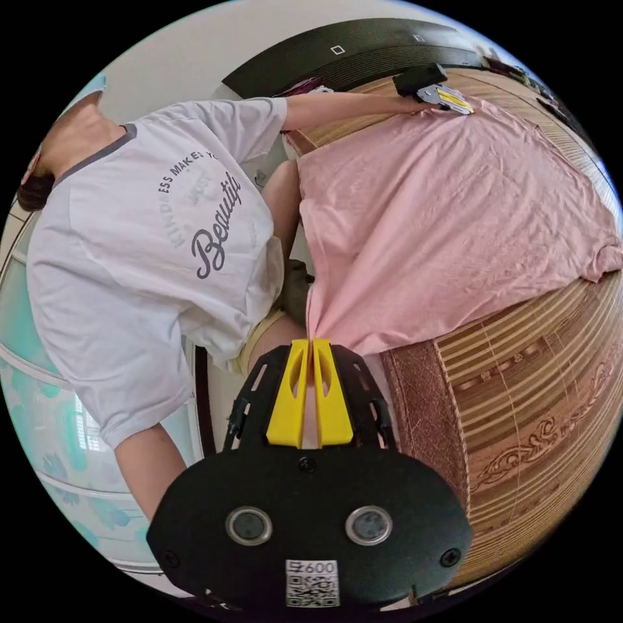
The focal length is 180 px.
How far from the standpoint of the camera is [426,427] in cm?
15.9

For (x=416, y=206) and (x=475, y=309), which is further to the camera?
(x=416, y=206)

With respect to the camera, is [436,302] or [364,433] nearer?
[364,433]

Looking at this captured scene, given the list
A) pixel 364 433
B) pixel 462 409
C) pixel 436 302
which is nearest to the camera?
pixel 364 433

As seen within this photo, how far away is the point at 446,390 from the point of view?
0.538 ft

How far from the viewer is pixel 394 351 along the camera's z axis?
8.57 inches

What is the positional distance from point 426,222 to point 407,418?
27.4cm

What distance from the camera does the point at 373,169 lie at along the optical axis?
0.968 ft

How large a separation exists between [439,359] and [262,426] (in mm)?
209

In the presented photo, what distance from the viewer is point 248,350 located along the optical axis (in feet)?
1.469

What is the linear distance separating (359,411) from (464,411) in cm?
17.7

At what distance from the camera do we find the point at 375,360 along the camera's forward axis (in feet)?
0.735

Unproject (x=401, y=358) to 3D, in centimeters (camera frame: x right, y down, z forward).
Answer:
(11.3, 4.8, 20.9)

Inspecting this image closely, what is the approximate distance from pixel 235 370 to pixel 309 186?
53.5 centimetres

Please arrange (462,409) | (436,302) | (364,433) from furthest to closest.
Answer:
(436,302) → (462,409) → (364,433)

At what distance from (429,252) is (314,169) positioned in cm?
39.5

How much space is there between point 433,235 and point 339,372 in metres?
0.253

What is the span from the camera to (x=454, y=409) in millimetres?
150

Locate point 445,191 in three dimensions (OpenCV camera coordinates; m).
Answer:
(0.228, -0.216, 0.214)

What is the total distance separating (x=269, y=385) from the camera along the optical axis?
79 millimetres

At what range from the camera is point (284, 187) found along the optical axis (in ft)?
1.862

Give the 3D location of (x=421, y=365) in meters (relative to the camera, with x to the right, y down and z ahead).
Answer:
(0.133, 0.054, 0.193)

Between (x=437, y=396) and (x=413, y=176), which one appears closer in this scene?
(x=437, y=396)
